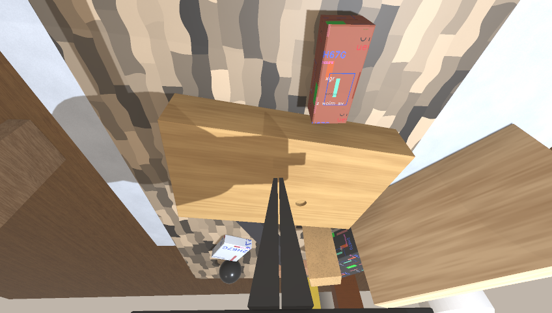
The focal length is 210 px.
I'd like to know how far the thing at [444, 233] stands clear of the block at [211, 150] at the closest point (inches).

Around 0.6 inches.

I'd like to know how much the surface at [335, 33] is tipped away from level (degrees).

Around 0°.

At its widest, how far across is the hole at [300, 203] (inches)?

Around 0.5 inches.

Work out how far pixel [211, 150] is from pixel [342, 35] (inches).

Around 4.7 inches.

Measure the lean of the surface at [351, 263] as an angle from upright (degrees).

Around 90°.

